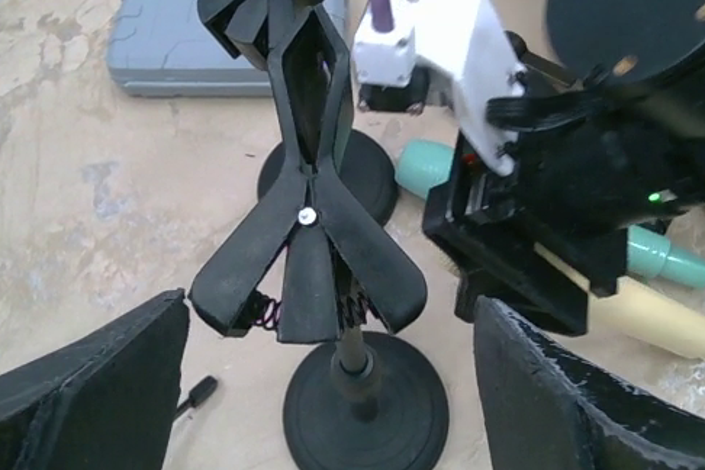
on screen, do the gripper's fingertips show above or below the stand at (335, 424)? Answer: above
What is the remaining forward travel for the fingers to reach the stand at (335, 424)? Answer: 8.2 centimetres
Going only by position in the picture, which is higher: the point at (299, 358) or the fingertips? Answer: the fingertips
